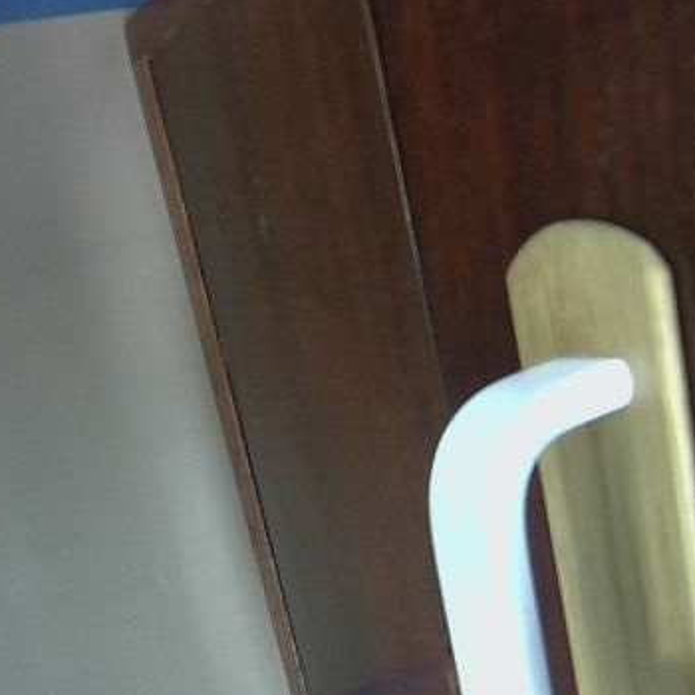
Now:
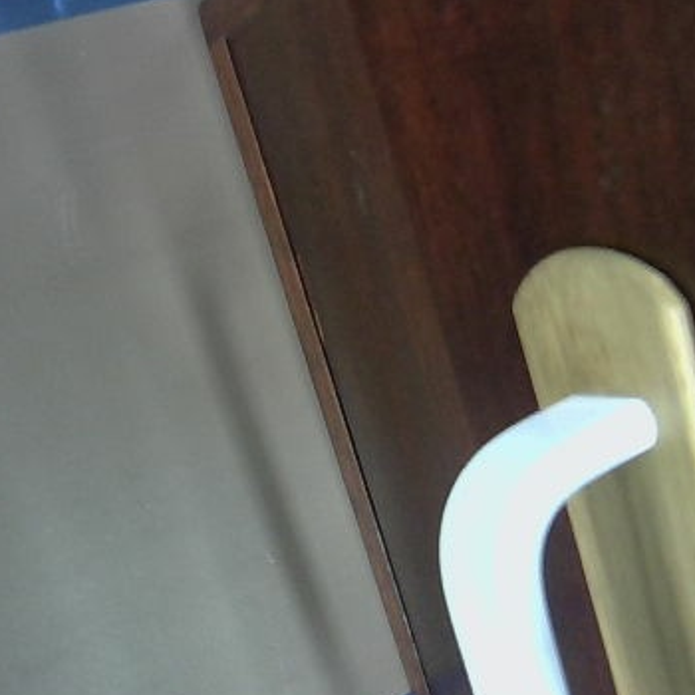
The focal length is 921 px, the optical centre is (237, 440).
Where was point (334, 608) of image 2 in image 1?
[223, 634]
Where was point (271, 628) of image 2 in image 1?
[157, 650]
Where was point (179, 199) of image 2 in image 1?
[91, 215]
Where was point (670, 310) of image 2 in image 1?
moved
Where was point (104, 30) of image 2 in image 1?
[26, 43]
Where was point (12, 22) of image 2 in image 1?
out of view
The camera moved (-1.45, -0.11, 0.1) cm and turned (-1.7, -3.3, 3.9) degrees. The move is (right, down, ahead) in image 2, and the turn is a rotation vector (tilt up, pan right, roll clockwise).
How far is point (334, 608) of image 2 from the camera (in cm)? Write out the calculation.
Match in image 1: (223, 634)
Lens distortion: small
With the camera's turn undone = (223, 634) rotated by (1.7, 3.3, -3.9) degrees = (288, 605)
Parallax in x = 288 - 334 = -46 px
Pixels from centre = 288 - 237 = 51 px
Depth = (focal length · move right - pixels from centre · move ahead) / parallax = (921 · (-1.45) - 51 · 0.1) / (-46) = (-1335.45 - 5.1) / (-46) = -1340.55 / (-46) = 29.1 cm
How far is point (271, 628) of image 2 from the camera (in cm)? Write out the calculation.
Match in image 1: (157, 650)
Lens distortion: small
With the camera's turn undone = (157, 650) rotated by (1.7, 3.3, -3.9) degrees = (224, 624)
Parallax in x = 224 - 271 = -47 px
Pixels from centre = 224 - 237 = -13 px
Depth = (focal length · move right - pixels from centre · move ahead) / parallax = (921 · (-1.45) - (-13) · 0.1) / (-47) = (-1335.45 - (-1.3)) / (-47) = -1334.15 / (-47) = 28.4 cm
